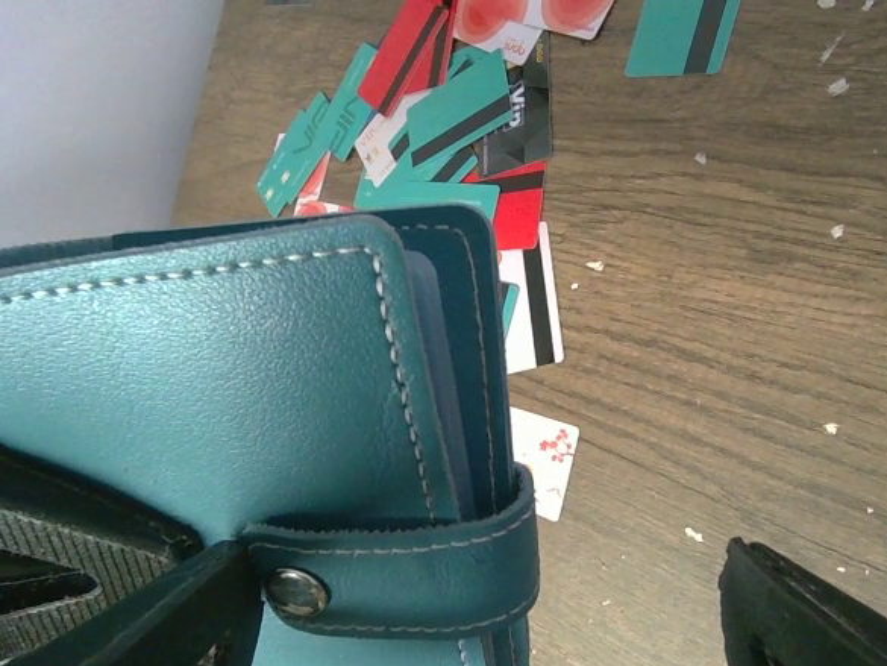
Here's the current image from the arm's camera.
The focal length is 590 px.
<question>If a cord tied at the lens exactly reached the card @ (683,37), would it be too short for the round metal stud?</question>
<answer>no</answer>
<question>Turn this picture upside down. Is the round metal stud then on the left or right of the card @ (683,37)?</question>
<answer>right</answer>
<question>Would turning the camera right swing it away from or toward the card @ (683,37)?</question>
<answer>toward</answer>
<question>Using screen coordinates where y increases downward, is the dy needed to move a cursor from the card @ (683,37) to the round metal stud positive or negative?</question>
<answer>positive</answer>
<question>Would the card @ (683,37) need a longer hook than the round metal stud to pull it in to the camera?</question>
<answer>yes</answer>
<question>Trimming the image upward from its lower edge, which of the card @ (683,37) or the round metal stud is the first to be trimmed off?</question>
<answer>the round metal stud</answer>
